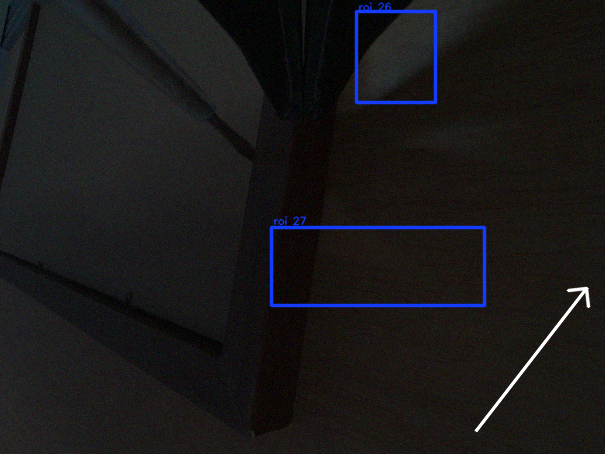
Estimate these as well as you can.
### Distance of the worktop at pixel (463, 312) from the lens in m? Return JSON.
{"value_m": 0.075}

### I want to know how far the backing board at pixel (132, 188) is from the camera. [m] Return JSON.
{"value_m": 0.163}

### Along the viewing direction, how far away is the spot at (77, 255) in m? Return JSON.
{"value_m": 0.193}

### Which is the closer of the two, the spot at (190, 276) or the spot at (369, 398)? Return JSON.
{"value": "spot at (369, 398)"}

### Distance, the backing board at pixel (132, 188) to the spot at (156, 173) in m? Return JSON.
{"value_m": 0.021}

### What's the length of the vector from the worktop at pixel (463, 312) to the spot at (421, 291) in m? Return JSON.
{"value_m": 0.009}

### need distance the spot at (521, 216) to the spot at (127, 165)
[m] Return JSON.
{"value_m": 0.163}

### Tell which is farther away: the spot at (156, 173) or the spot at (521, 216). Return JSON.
{"value": "spot at (156, 173)"}

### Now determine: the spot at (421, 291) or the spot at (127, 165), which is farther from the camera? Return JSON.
{"value": "spot at (127, 165)"}

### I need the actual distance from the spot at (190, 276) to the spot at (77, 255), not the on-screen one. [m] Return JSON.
{"value_m": 0.111}

